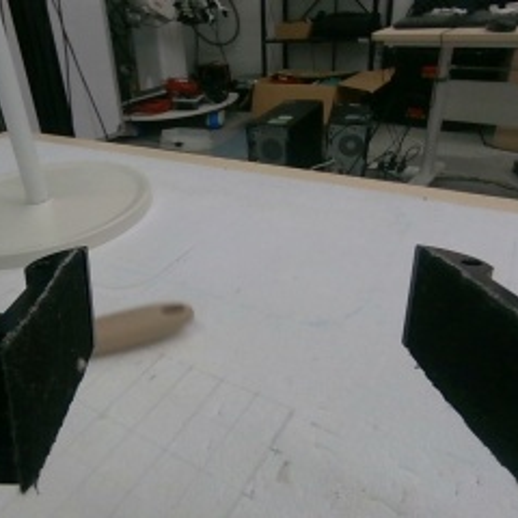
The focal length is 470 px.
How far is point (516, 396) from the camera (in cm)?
7.1
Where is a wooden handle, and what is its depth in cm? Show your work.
Pixel: (132, 329)
Endpoints: (137, 310), (146, 343)
Span in pixels = sqrt((146 - 137)^2 + (343 - 310)^2) = 34 px
Physical span: about 1.9 cm
Depth = focal length * physical span / span in pixels = 470 * 1.9 / 34 = 26.3 cm
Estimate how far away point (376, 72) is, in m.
2.603
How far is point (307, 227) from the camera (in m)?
0.367
